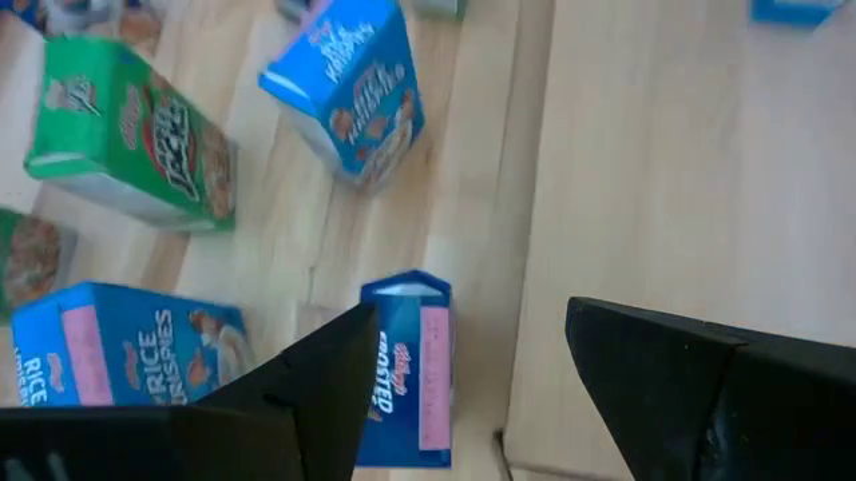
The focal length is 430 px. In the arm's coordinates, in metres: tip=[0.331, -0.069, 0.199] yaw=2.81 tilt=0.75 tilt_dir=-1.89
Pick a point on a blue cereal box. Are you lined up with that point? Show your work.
Blue cereal box: at (409, 368)
Spot straight below the gripper: (454, 387)
Gap right in the image: about -0.020 m
Gap up in the image: about -0.003 m
Image right, in the arm's axes = (cos(yaw), sin(yaw)) = (cos(2.81), sin(2.81)) = (-0.946, 0.326)
Image up, in the arm's axes = (-sin(yaw), cos(yaw)) = (-0.326, -0.946)
Move = gap right * image right + gap up * image up = -0.020 * (-0.946, 0.326) + (-0.003) * (-0.326, -0.946) = (0.020, -0.004) m
New position = tip + move = (0.331, -0.069) + (0.020, -0.004) = (0.351, -0.073) m
Distance to move = sqrt(0.020^2 + (-0.004)^2) = 0.02040 m
Lined up (within 0.02 m)? 0.02040 >= 0.02, so no
